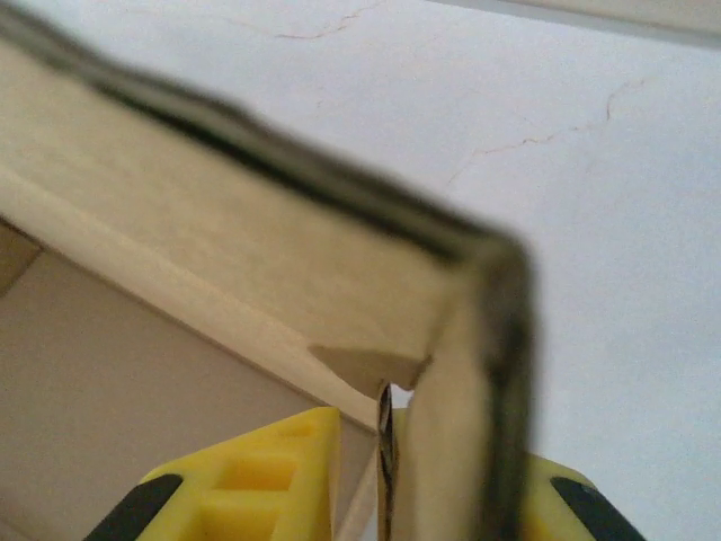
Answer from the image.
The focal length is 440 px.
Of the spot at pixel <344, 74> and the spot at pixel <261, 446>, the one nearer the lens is the spot at pixel <261, 446>.
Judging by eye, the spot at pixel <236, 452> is 7 centimetres from the camera.
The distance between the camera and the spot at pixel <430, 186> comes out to 31 centimetres.
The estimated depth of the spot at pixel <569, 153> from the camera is 31 centimetres.
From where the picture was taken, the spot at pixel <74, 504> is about 25 centimetres away.
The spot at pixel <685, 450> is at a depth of 24 centimetres.
